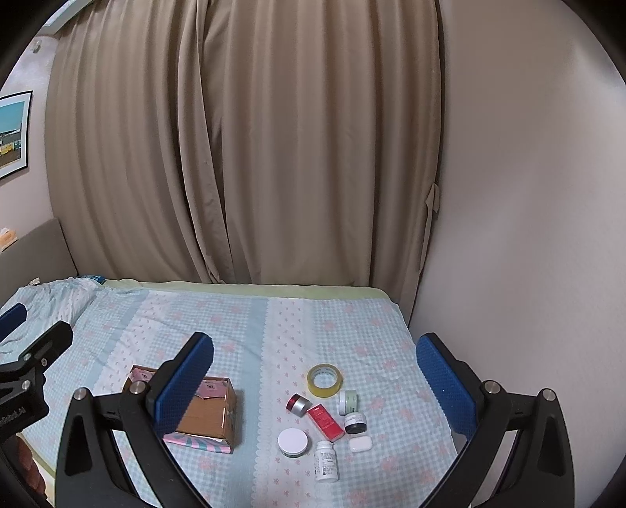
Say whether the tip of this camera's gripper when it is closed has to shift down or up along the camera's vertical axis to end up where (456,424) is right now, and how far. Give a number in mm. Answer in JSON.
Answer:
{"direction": "down", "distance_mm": 24}

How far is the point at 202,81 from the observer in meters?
0.68

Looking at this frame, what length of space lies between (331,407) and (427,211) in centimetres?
84.9

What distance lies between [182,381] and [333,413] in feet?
2.01

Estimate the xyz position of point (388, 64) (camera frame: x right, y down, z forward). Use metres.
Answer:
(0.323, -0.835, 0.719)

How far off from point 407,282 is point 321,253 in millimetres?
436

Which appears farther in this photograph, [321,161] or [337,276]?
[337,276]

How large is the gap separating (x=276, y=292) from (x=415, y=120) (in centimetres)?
97.9

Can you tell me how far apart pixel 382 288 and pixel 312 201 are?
57.7 centimetres

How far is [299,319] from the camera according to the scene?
0.90m

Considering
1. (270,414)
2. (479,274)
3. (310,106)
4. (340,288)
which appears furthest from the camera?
(340,288)

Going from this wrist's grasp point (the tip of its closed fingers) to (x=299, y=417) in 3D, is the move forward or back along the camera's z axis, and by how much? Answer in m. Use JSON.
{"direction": "forward", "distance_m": 0.414}

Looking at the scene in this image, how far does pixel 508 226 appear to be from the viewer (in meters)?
0.53

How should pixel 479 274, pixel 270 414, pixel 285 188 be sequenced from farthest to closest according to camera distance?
pixel 285 188 > pixel 479 274 > pixel 270 414

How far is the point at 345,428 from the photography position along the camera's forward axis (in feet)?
1.61

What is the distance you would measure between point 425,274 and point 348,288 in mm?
379

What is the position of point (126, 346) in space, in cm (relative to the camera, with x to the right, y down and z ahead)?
(-71.2, 32.5, 67.6)

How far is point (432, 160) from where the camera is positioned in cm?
86.7

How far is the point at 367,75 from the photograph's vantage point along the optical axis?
70.7cm

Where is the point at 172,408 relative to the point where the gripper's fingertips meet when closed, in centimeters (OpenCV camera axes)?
(-5.0, 1.5, -6.7)

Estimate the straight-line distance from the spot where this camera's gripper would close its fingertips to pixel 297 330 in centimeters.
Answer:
75.0

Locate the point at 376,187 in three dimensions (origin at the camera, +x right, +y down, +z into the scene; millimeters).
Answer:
(279, -323, 978)

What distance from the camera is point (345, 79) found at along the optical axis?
0.73m

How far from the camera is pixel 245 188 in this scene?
0.95 m

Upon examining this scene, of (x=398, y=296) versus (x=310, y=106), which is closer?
(x=310, y=106)

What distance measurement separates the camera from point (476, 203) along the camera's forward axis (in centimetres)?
68.4

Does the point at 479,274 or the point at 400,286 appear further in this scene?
the point at 400,286
